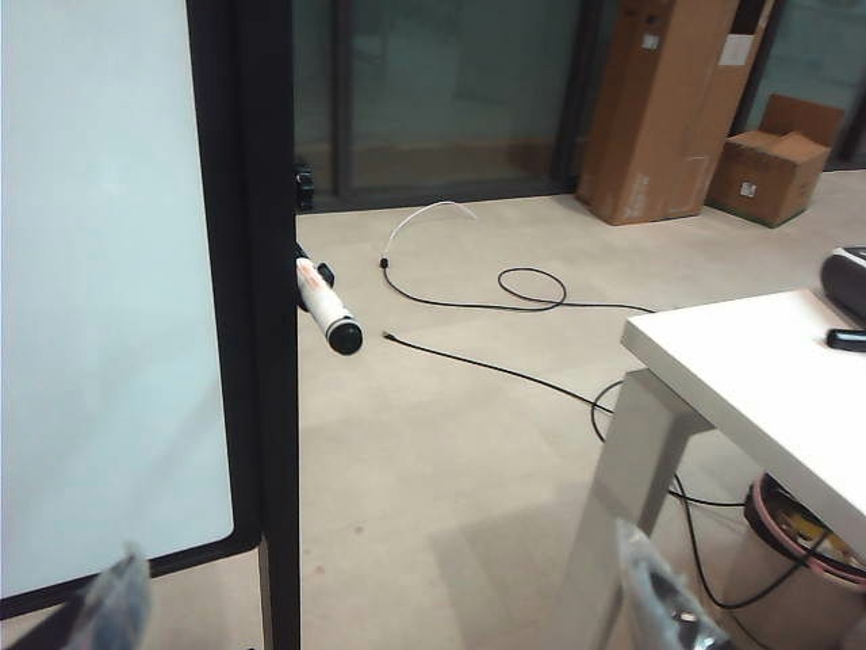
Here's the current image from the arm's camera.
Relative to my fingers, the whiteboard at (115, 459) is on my left.
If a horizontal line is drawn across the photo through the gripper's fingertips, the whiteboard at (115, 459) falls above it.
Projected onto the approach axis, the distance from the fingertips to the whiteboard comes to 6.5 inches.
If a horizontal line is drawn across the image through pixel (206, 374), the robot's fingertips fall below it.
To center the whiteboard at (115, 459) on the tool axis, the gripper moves 6.2 inches to the left and 5.5 inches down.
